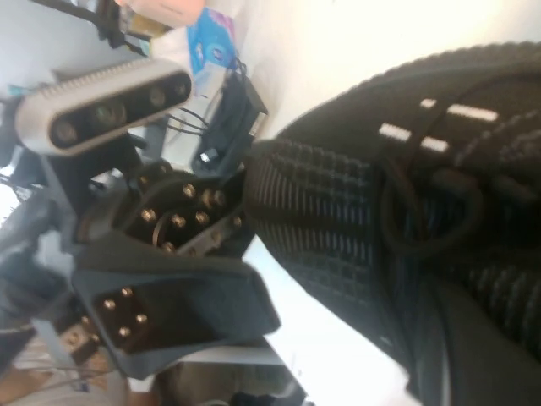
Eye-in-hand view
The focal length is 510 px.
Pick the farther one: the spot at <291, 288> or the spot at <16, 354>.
spot at <291, 288>
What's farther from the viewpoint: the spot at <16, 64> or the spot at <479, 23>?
spot at <16, 64>
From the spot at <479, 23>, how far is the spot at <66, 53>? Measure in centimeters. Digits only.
220.8
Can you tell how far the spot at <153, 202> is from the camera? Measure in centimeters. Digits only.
22.0
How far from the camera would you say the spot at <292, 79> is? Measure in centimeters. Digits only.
71.7
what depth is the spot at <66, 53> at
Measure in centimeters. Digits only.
232.3
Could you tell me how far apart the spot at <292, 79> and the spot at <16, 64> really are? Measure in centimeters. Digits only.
200.5
